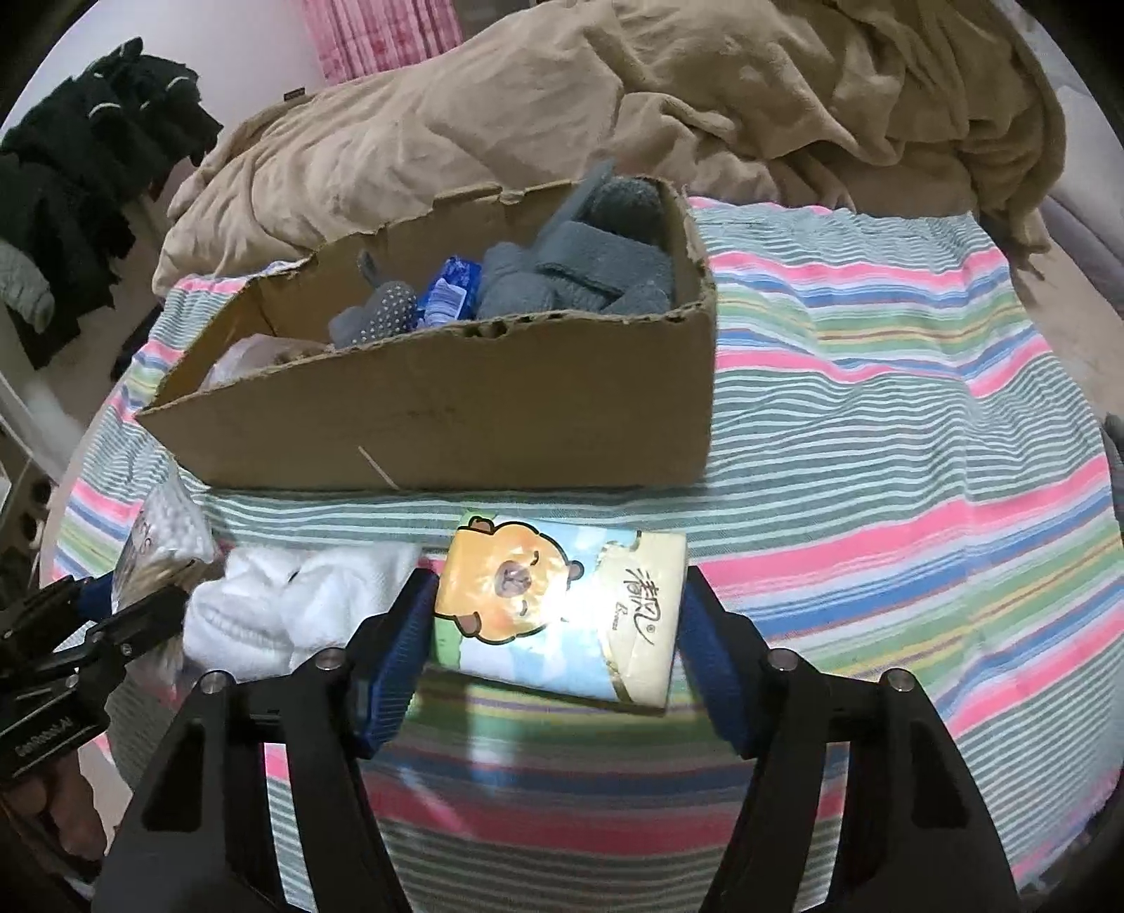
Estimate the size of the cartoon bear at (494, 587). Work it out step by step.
Physical span ≈ 3.3 cm
Edges: (461, 633), (536, 530)
Apparent span = √((536 - 461)² + (633 - 530)²) = 127 px
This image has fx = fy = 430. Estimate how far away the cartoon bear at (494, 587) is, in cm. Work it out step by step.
Depth = focal length × physical span / apparent span = 430 × 3.3 / 127 = 11.2 cm
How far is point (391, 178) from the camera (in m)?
0.303
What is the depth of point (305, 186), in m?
0.337
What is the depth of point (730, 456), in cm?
14.6
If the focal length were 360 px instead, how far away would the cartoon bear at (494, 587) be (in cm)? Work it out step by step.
Depth = focal length × physical span / apparent span = 360 × 3.3 / 127 = 9.4 cm
